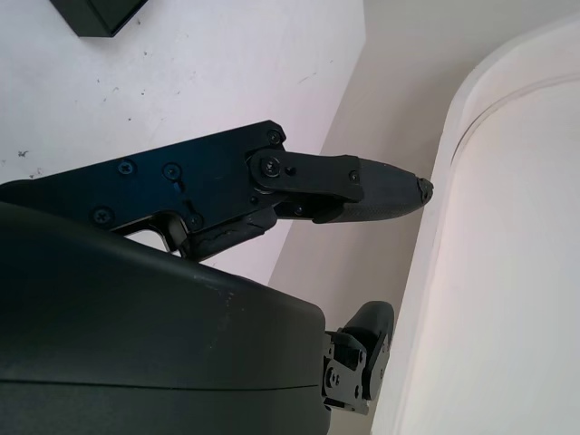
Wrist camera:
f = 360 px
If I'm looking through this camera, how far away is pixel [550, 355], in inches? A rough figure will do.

About 22 in

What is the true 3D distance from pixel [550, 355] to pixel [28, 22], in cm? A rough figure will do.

About 74 cm

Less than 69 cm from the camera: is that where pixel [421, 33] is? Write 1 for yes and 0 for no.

0

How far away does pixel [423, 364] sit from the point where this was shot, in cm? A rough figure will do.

About 59 cm

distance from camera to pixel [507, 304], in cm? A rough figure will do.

About 60 cm

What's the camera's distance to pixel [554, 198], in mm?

About 657 mm

